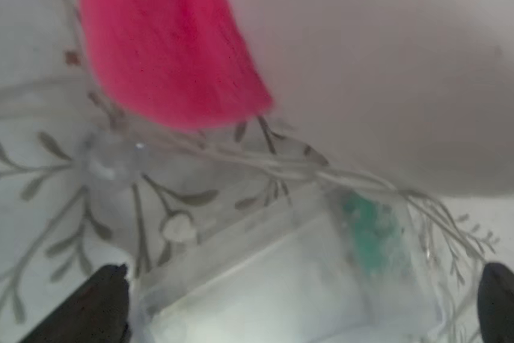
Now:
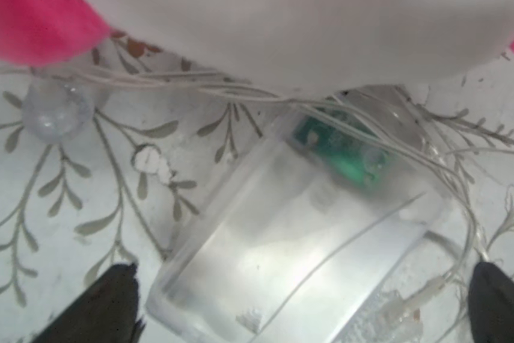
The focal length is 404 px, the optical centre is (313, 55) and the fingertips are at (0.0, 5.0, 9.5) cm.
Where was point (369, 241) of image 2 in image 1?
[367, 330]
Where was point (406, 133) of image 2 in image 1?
[418, 229]
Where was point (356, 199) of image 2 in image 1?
[364, 282]
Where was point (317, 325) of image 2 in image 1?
out of view
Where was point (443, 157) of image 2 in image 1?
[440, 257]
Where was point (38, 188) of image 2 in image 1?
[47, 247]
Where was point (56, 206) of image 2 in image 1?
[61, 271]
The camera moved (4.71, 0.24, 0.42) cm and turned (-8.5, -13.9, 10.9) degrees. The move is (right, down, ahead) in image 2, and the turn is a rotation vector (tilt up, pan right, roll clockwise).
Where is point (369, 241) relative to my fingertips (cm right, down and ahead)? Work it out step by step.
In image 1: (367, 330)
Lens distortion: small
Without the rotation = (367, 330) rotated by (8.5, 13.9, -10.9) degrees = (509, 243)
Shift in x = 509 − 369 = 140 px
Pixels from centre = 509 − 313 = 196 px
Depth = (focal length × move right − pixels from centre × move ahead) / shift = (404 × 4.71 − 196 × 0.42) / 140 = (1902.84 − 82.32) / 140 = 1820.52 / 140 = 13.0 cm
Right of the camera ≈ 1.8 cm
Down from the camera ≈ 5.6 cm
From the fingertips = (right, down, depth) − fingertips = (1.8, 5.6, 13.0) − (0.0, 5.0, 9.5) = (1.8, 0.6, 3.5) cm
Would the fingertips close on that exact spot? no
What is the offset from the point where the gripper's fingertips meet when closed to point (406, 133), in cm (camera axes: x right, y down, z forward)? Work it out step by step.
In image 1: (418, 229)
Lens distortion: small
Without the rotation = (418, 229) rotated by (8.5, 13.9, -10.9) degrees = (552, 143)
Shift in x = 552 − 406 = 146 px
Pixels from centre = 552 − 313 = 239 px
Depth = (focal length × move right − pixels from centre × move ahead) / shift = (404 × 4.71 − 239 × 0.42) / 146 = (1902.84 − 100.38) / 146 = 1802.46 / 146 = 12.3 cm
Right of the camera ≈ 2.8 cm
Down from the camera ≈ 2.2 cm
From the fingertips = (right, down, depth) − fingertips = (2.8, 2.2, 12.3) − (0.0, 5.0, 9.5) = (2.8, -2.8, 2.8) cm
Would the fingertips close on that exact spot? no
